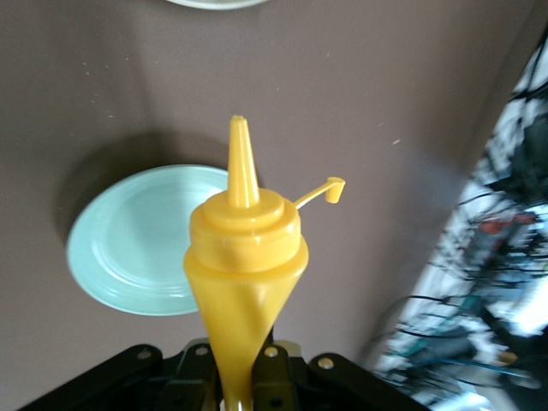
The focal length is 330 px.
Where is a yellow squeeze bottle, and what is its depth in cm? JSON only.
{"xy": [246, 257], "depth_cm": 9.3}
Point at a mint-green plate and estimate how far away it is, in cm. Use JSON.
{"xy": [128, 244], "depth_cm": 32.4}
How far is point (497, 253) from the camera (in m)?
0.579
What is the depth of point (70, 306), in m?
0.360
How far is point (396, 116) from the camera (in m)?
0.350
